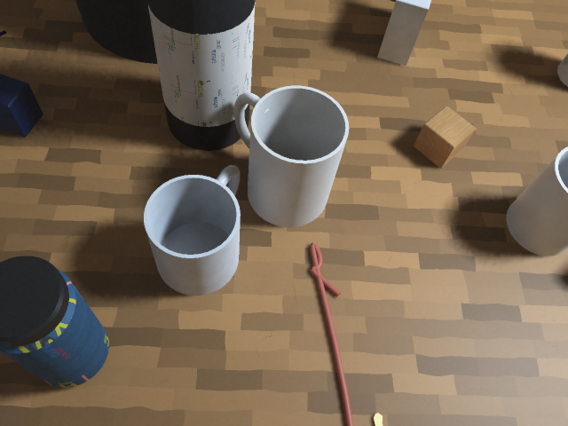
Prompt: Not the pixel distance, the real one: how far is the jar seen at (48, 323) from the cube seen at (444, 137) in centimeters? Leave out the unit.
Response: 40.1

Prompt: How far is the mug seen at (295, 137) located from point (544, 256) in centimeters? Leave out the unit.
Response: 27.5

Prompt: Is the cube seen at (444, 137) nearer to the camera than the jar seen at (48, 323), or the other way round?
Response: jar

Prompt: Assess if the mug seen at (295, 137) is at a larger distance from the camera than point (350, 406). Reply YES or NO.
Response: YES.

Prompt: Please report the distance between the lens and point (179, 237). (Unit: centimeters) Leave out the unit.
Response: 49.0

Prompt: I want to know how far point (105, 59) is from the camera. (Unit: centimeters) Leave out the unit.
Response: 59.4

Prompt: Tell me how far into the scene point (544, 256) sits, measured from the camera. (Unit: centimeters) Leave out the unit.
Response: 52.0

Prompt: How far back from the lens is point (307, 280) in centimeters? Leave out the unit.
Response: 48.5

